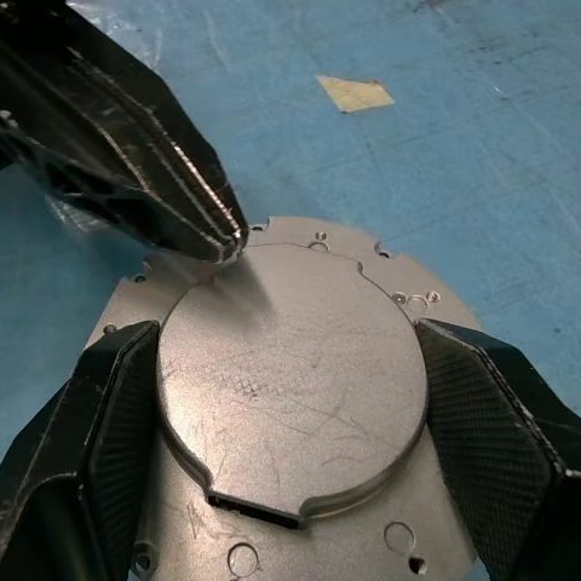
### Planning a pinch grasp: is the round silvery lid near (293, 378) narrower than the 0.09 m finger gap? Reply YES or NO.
YES

